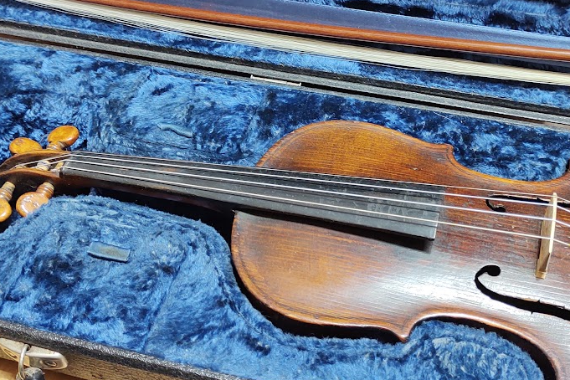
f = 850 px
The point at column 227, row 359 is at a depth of 48.0 centimetres.
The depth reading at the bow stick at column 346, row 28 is 58.8 centimetres.
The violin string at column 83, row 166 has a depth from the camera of 52.7 centimetres.
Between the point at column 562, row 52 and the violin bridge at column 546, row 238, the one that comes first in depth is the violin bridge at column 546, row 238.
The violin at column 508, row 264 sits 46.6 centimetres from the camera.
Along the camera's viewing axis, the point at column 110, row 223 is 53.8 centimetres out.
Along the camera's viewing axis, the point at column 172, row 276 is 51.7 centimetres out.
